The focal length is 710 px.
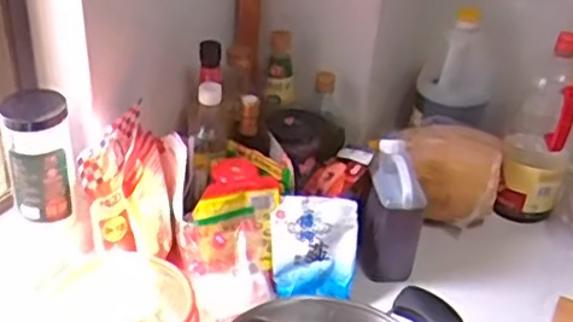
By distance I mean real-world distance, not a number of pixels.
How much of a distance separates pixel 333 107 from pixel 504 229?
334mm

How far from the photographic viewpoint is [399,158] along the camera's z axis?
3.227ft

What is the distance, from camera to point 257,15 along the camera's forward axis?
108.1 cm

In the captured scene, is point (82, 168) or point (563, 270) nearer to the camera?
point (82, 168)

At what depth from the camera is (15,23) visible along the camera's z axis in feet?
2.94

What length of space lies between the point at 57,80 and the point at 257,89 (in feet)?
1.07

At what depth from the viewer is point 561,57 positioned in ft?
3.41

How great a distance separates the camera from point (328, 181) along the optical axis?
1.05 metres

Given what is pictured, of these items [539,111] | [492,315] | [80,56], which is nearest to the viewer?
[80,56]

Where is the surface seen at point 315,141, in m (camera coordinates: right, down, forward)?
(0.043, -0.029, 1.064)

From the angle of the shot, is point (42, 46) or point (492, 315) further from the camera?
point (492, 315)

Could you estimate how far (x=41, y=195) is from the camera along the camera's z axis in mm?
895

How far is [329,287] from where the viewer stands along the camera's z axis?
0.96 metres

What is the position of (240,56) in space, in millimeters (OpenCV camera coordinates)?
(-73, -167, 1132)

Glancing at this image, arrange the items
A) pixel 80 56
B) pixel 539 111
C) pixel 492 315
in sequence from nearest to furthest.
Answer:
1. pixel 80 56
2. pixel 492 315
3. pixel 539 111

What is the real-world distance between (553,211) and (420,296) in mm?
365

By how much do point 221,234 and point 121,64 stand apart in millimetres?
374

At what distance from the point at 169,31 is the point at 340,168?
33.7cm

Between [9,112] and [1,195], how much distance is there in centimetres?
13.4

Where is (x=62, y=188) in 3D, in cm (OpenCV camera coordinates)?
(-29.1, 3.6, 90.5)

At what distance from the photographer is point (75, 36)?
86.4 centimetres

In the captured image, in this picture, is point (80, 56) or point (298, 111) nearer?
point (80, 56)

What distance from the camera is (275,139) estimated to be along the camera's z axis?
3.364ft
